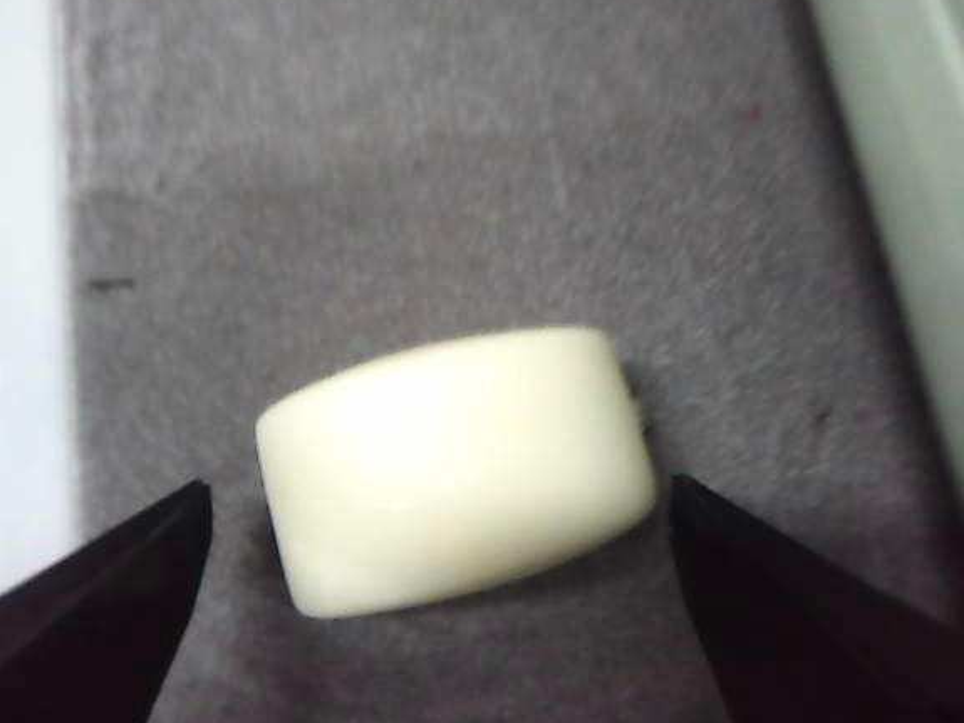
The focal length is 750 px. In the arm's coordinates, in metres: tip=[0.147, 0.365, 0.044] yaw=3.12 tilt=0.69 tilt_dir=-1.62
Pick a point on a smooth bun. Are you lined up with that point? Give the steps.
Smooth bun: pixel (453, 463)
Going straight down, the gripper lands at: (446, 504)
Error right in the image: about 0.000 m
Error up in the image: about 0.004 m
Image right, in the arm's axes = (cos(yaw), sin(yaw)) = (cos(3.12), sin(3.12)) = (-1.000, 0.022)
Image up, in the arm's axes = (-sin(yaw), cos(yaw)) = (-0.022, -1.000)
Move = error right * image right + error up * image up = 0.000 * (-1.000, 0.022) + 0.004 * (-0.022, -1.000) = (0.000, -0.004) m
New position = tip + move = (0.147, 0.365) + (0.000, -0.004) = (0.147, 0.361) m
Distance to move = sqrt(0.000^2 + (-0.004)^2) = 0.004 m
Lined up (within 0.02 m)? 0.004 < 0.02, so yes
